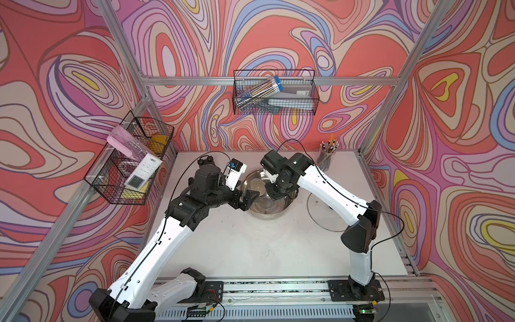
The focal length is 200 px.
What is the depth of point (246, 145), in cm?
123.9
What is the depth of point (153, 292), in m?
0.495
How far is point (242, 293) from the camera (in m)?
0.760
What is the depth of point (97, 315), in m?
0.383
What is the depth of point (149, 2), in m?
0.706
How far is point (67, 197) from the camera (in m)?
0.575
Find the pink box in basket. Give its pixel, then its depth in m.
(125, 142), 0.732 m
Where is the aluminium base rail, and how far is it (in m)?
(318, 299), 0.745 m
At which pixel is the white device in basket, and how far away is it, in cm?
(141, 175), 70.2 cm
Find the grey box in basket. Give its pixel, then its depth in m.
(293, 96), 0.894 m
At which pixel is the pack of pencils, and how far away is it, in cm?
(265, 90), 79.8 cm
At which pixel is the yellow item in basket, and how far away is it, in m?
(158, 142), 0.789 m
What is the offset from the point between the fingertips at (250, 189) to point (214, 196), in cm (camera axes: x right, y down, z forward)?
-9.6, 0.7, -13.7
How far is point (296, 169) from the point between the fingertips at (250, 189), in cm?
21.8
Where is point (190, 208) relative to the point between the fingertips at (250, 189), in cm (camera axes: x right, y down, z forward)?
-13.5, 2.2, -22.2
